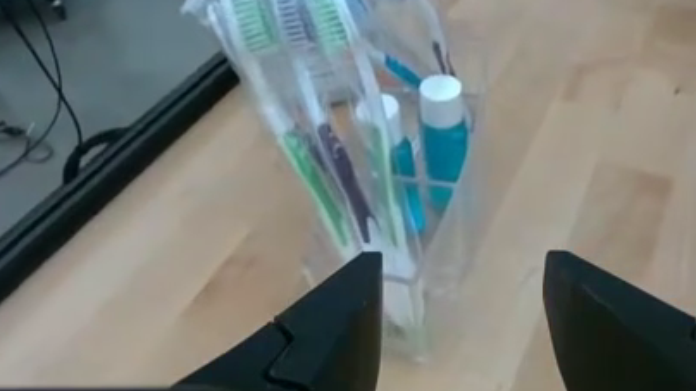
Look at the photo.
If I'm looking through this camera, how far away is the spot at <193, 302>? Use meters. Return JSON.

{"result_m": 0.343}

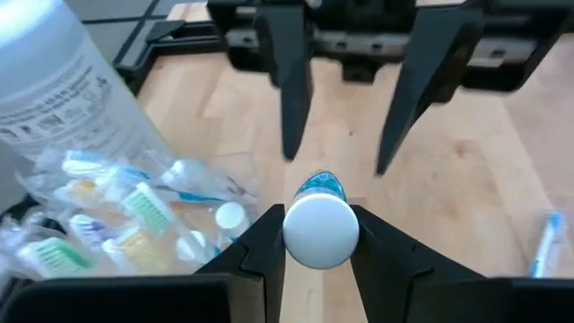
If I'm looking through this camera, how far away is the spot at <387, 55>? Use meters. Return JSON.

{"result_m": 0.166}

